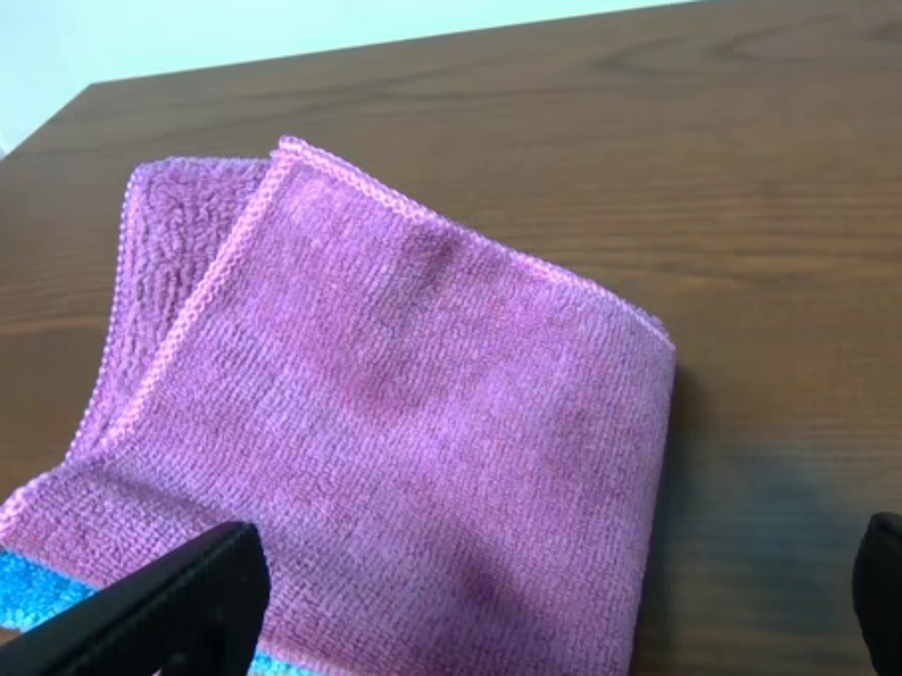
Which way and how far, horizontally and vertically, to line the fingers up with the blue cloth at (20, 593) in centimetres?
13.9cm left and 6.7cm down in the gripper's frame.
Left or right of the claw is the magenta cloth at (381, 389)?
Confirmed: left.
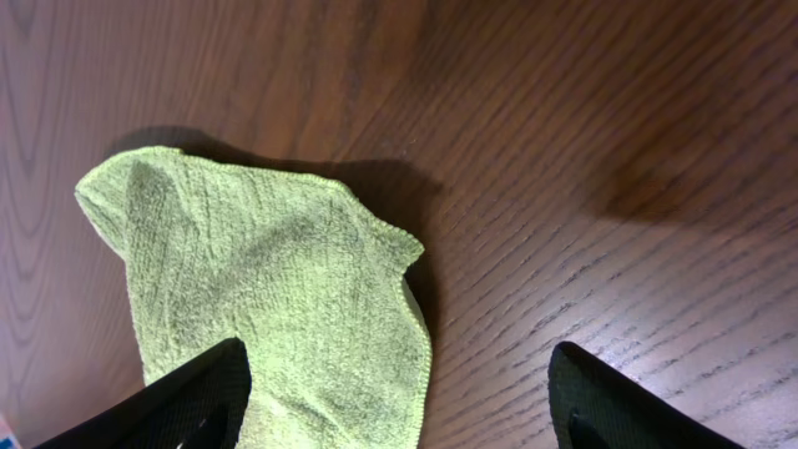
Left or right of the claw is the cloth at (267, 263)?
Confirmed: left.
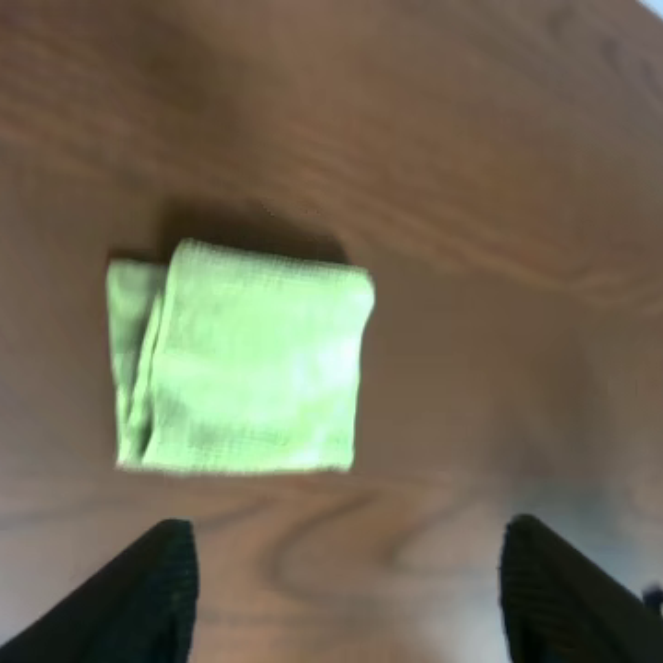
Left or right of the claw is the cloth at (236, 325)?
Confirmed: left.
